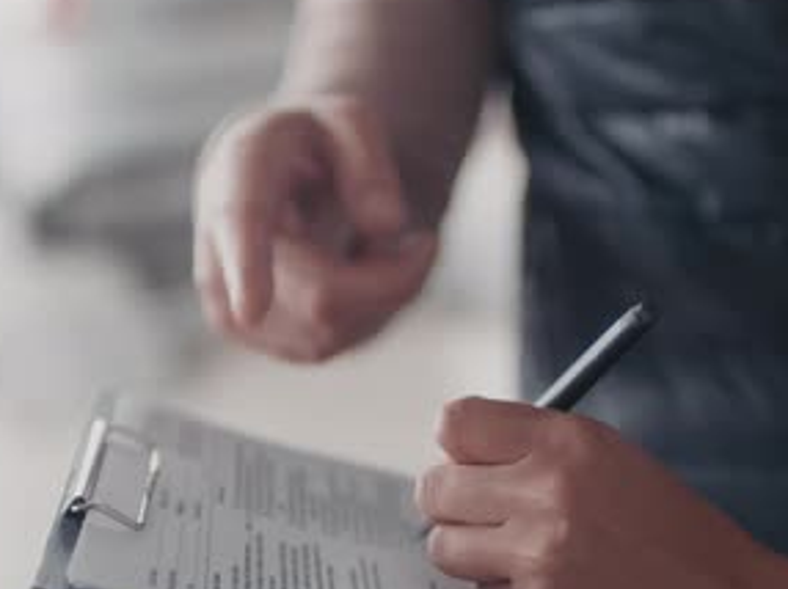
Planning a pinch grasp on the pen at (591, 367): how wide is it?
That'd be about 1.0 centimetres.
The pen at (591, 367) is how far from the clipboard at (128, 505)?
Somewhere around 16.8 centimetres.
What's the camera's distance to the clipboard at (128, 505)?
Its depth is about 87.5 centimetres.
